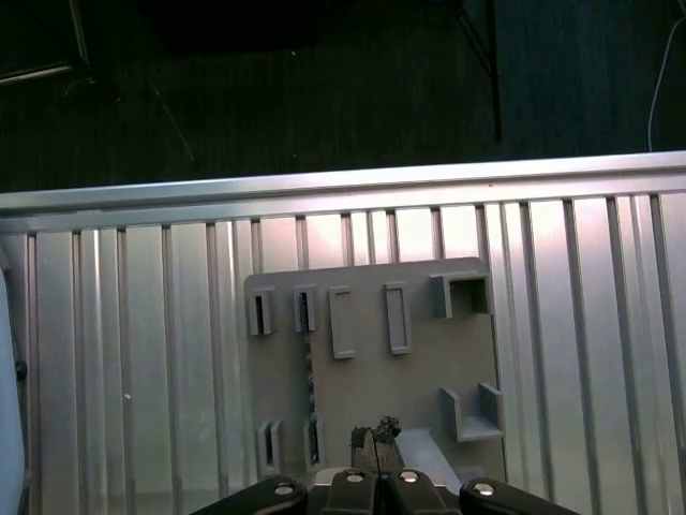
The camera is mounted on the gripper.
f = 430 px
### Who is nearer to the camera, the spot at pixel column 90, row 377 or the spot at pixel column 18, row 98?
The spot at pixel column 90, row 377 is nearer.

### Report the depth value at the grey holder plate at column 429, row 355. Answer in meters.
Somewhere near 0.359 m.

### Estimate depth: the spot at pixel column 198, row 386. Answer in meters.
It's 0.361 m away.

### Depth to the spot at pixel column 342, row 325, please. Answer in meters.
0.351 m, roughly.

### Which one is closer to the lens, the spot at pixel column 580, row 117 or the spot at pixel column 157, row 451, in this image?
Should be the spot at pixel column 157, row 451.

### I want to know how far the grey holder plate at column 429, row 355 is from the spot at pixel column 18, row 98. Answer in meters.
Estimated: 1.399 m.

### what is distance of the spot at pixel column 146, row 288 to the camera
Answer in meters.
0.366 m from the camera.

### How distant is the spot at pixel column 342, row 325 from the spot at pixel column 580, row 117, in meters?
It comes to 1.183 m.

